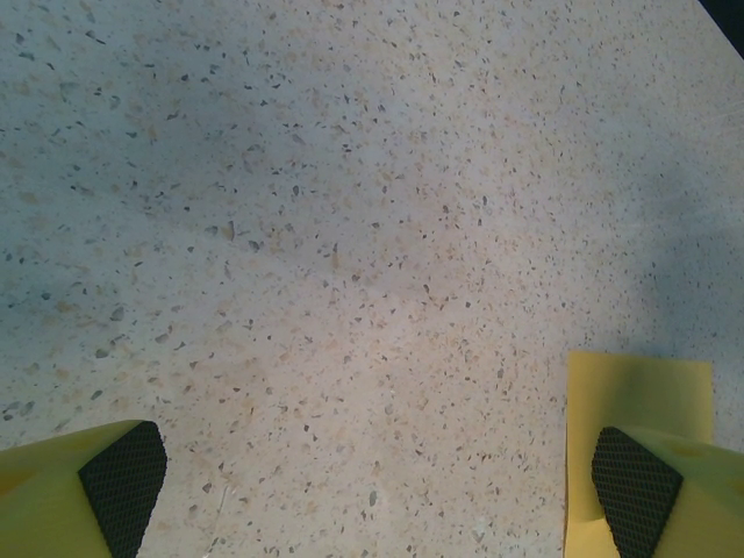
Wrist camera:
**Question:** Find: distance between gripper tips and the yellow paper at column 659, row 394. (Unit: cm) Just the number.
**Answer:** 28.9

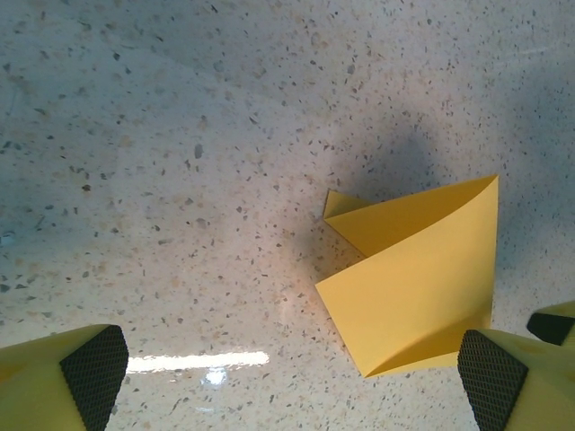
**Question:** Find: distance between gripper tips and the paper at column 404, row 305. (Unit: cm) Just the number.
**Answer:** 10.4

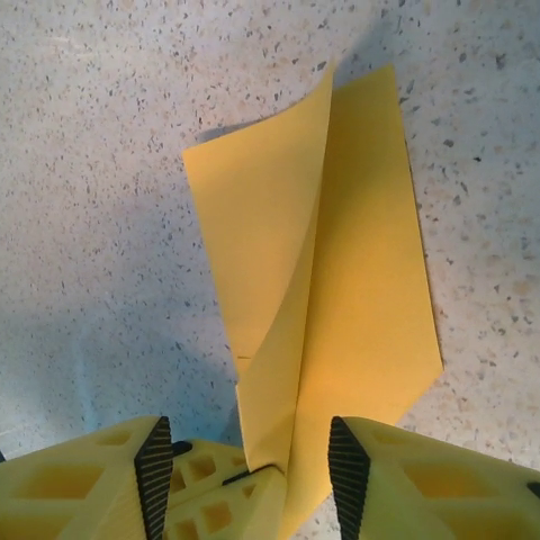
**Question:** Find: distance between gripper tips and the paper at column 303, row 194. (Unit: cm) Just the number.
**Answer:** 9.9

